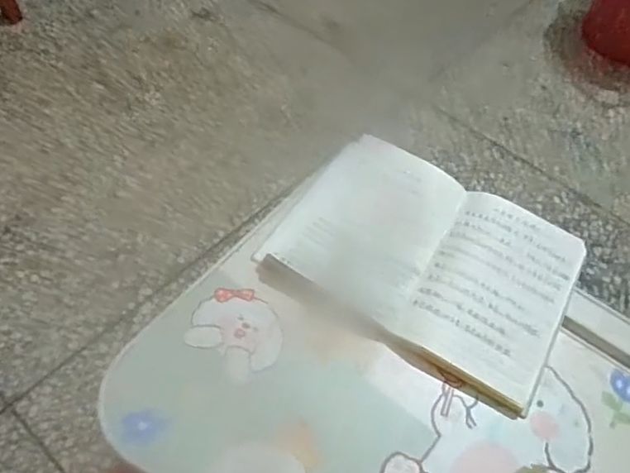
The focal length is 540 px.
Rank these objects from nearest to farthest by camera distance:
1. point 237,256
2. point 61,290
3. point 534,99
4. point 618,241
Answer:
point 237,256 < point 61,290 < point 618,241 < point 534,99

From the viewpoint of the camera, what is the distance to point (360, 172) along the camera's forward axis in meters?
0.59

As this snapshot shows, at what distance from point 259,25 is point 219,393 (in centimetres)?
88.2

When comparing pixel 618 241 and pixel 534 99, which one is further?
pixel 534 99

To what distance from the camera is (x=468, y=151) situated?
0.96 m

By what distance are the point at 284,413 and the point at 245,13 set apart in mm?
937

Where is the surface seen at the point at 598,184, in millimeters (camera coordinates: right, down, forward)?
(494, -90, 936)

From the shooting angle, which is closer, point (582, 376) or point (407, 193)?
point (582, 376)

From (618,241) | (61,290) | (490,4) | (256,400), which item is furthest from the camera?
(490,4)

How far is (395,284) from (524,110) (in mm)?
657

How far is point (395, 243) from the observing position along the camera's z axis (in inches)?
21.53

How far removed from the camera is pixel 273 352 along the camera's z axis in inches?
19.09

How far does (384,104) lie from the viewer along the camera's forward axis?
1.01 metres

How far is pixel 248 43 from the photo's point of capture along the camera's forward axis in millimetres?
1093

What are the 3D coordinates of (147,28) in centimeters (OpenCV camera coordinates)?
(-34.1, -42.4, 109.8)

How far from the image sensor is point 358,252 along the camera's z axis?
54.2 centimetres

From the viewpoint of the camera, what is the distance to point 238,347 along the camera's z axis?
48.6 centimetres

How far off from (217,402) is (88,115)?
705 millimetres

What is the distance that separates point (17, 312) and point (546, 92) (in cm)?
99.0

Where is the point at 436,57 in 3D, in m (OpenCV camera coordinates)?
(0.243, -0.359, 1.079)

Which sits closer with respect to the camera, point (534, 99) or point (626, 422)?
point (626, 422)

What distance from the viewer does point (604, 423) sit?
1.544 feet

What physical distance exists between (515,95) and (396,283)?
0.68m
